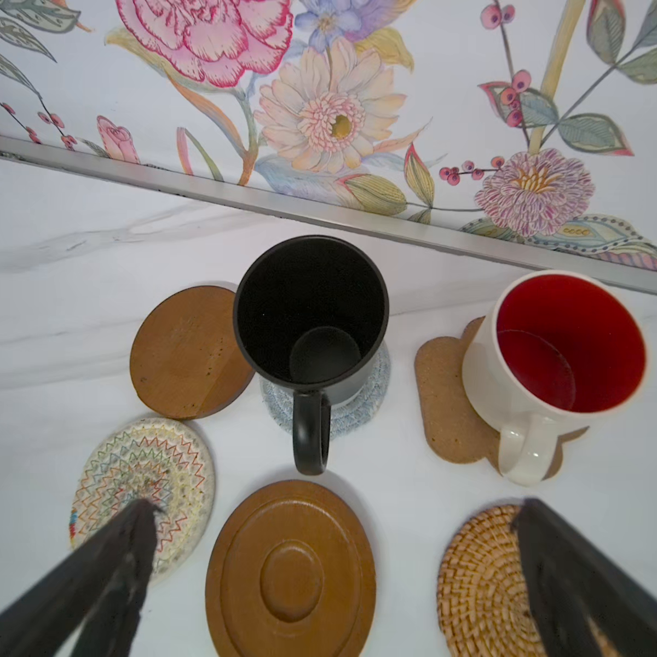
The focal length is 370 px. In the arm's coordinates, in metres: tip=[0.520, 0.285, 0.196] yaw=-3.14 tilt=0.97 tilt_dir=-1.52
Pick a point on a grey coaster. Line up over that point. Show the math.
Grey coaster: at (361, 411)
Spot straight below the gripper: (352, 531)
Error right in the picture: about 0.007 m
Error up in the picture: about 0.074 m
Picture right, in the arm's axes = (cos(yaw), sin(yaw)) = (cos(-3.14), sin(-3.14)) = (-1.000, -0.002)
Picture up, in the arm's axes = (-sin(yaw), cos(yaw)) = (0.002, -1.000)
Move = error right * picture right + error up * picture up = 0.007 * (-1.000, -0.002) + 0.074 * (0.002, -1.000) = (-0.007, -0.074) m
New position = tip + move = (0.520, 0.285) + (-0.007, -0.074) = (0.513, 0.211) m
Distance to move = sqrt((-0.007)^2 + (-0.074)^2) = 0.074 m
Lined up to begin with (within 0.02 m)? 0.074 >= 0.02, so no
